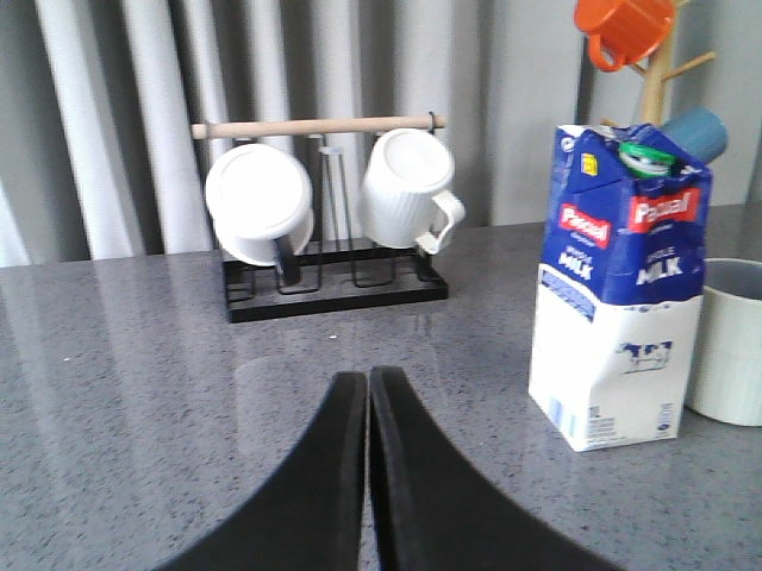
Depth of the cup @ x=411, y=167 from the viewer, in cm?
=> about 51.6 cm
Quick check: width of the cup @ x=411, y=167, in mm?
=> about 90 mm
